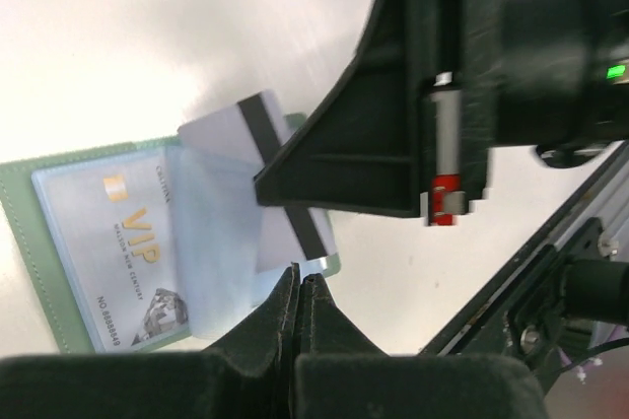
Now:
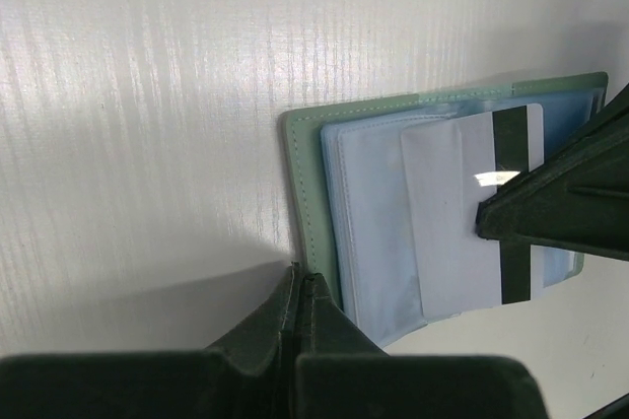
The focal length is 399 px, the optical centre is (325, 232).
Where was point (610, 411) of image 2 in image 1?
[480, 303]
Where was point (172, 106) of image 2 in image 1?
out of view
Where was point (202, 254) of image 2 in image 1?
out of view
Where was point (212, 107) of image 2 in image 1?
out of view
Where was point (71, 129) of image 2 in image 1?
out of view
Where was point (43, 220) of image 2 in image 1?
out of view
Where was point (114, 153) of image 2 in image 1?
out of view
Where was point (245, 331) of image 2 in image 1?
on the gripper
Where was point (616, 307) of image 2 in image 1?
hidden
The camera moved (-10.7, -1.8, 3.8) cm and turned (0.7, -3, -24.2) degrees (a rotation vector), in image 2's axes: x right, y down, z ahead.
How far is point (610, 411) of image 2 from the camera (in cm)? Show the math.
Match in image 1: (480, 303)
Lens distortion: small
Without the rotation = (480, 303) rotated by (-0.7, 3, 24.2) degrees = (459, 372)
Shift in x = 459 - 610 = -151 px
Pixels from centre = 459 - 325 = 134 px
Depth = (focal length * move right - pixels from centre * move ahead) / shift = (399 * (-10.7) - 134 * 3.8) / (-151) = (-4269.3 - 509.2) / (-151) = -4778.5 / (-151) = 31.6 cm
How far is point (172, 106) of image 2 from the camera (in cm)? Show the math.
Match in image 1: out of view, so can't triangulate
Estimated depth ~ 12.0 cm
